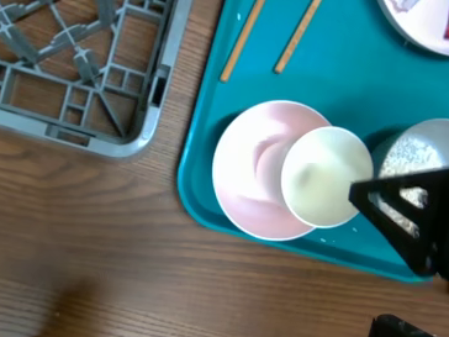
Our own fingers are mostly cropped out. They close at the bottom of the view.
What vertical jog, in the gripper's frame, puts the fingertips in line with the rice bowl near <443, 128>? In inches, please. 1.6 inches down
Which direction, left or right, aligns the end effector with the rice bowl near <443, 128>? right
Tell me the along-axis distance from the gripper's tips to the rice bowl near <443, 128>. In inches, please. approx. 11.3 inches
